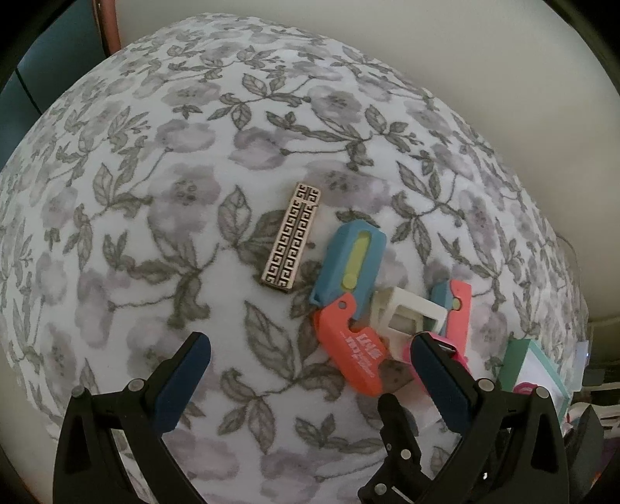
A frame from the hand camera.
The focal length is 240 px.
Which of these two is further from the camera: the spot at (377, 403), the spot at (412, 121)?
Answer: the spot at (412, 121)
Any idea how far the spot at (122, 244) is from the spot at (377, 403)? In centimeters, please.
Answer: I get 23.1 centimeters.
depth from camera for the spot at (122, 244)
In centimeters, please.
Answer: That's 14.4 centimeters.
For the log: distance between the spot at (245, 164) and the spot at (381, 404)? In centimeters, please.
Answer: Roughly 20.9 centimeters.
